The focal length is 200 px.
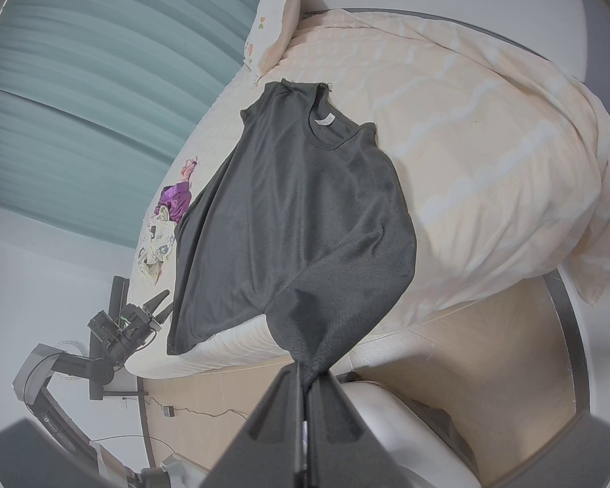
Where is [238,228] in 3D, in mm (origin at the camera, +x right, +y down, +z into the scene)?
(-111, -28, 331)

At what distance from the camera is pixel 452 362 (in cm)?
39.2

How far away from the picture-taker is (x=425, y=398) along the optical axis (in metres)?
0.389

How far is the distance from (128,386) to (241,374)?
2.525 meters

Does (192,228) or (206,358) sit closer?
(206,358)

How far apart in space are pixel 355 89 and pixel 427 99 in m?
0.124

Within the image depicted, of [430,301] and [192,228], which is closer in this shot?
[430,301]

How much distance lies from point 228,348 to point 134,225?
2594 mm

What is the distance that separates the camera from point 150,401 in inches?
62.81

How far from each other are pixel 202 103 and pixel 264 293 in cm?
178.1

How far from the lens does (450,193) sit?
14.9 centimetres

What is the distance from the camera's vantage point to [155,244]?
2.071 ft

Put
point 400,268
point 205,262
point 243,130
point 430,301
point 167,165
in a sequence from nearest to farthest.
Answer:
point 400,268 → point 430,301 → point 205,262 → point 243,130 → point 167,165

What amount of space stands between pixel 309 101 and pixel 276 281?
0.322 m

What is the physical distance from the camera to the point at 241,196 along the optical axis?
36.4 centimetres

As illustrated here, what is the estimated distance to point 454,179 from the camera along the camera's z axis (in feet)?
0.485

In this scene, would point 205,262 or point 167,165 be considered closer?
point 205,262

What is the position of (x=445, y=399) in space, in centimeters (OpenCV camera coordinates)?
(36.1, 38.2, 35.8)

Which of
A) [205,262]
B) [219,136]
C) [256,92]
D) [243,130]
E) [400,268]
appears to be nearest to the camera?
[400,268]

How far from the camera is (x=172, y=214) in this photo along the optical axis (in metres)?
0.630

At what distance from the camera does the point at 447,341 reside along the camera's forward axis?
0.423m

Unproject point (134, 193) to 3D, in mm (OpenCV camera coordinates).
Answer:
(-1767, -564, 1680)

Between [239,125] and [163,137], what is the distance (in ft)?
4.841
